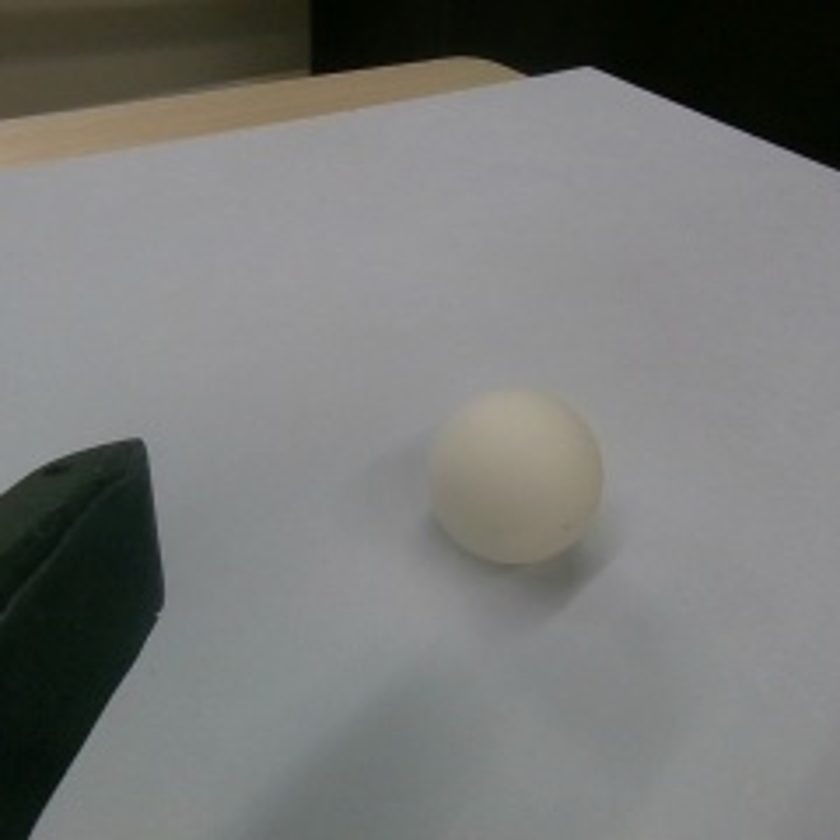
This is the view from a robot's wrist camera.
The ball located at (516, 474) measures 38mm across.
